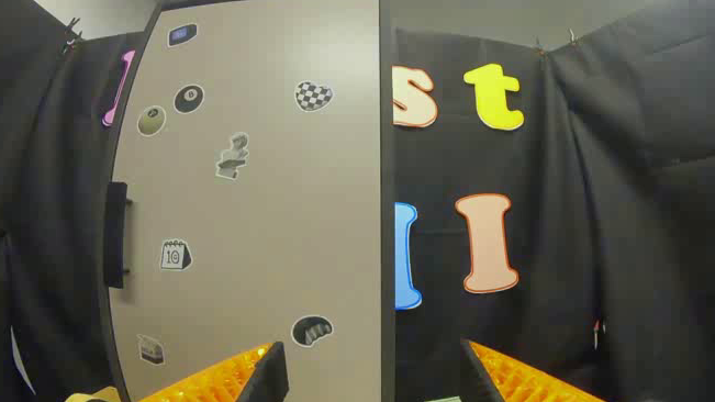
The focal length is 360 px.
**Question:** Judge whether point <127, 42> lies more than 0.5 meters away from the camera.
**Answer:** Yep

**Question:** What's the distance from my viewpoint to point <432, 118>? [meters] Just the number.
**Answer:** 1.035

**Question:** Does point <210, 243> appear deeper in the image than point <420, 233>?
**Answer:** Nope

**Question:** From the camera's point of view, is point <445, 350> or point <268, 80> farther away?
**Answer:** point <445, 350>

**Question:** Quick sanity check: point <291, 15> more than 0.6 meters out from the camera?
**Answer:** Nope

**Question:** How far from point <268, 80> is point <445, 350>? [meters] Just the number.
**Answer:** 0.931

